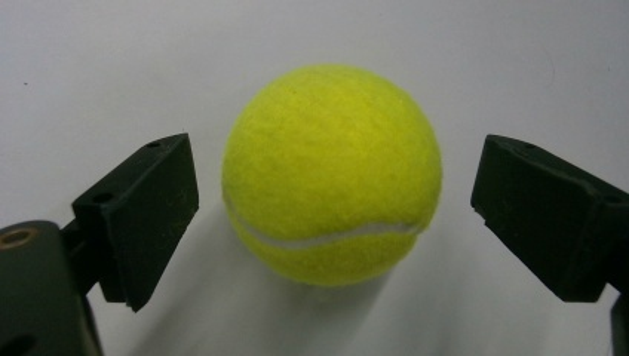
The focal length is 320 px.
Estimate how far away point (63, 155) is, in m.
0.124
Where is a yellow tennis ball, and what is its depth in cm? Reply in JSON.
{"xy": [330, 171], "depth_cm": 7.1}
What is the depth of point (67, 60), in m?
0.143
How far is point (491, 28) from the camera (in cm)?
20.3
